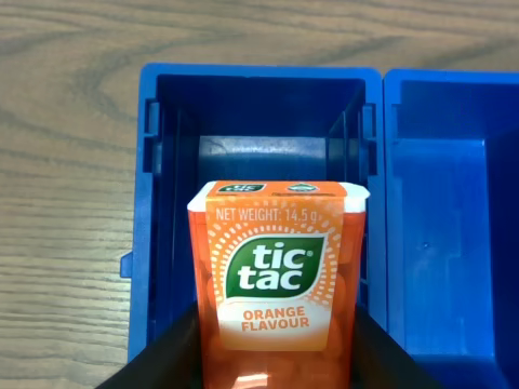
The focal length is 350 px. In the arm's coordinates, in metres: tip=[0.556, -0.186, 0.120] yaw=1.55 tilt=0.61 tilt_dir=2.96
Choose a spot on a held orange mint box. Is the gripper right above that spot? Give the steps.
Held orange mint box: at (279, 275)
Going straight down, the gripper lands at: (270, 325)
Error right in the picture: about 0.000 m
Error up in the picture: about 0.016 m
Picture right, in the arm's axes = (cos(yaw), sin(yaw)) = (cos(1.55), sin(1.55)) = (0.021, 1.000)
Picture up, in the arm's axes = (-sin(yaw), cos(yaw)) = (-1.000, 0.021)
Move = error right * picture right + error up * picture up = 0.000 * (0.021, 1.000) + 0.016 * (-1.000, 0.021) = (-0.016, 0.000) m
New position = tip + move = (0.556, -0.186) + (-0.016, 0.000) = (0.540, -0.186) m
Distance to move = sqrt((-0.016)^2 + 0.000^2) = 0.016 m
Lined up (within 0.02 m)? 0.016 < 0.02, so yes
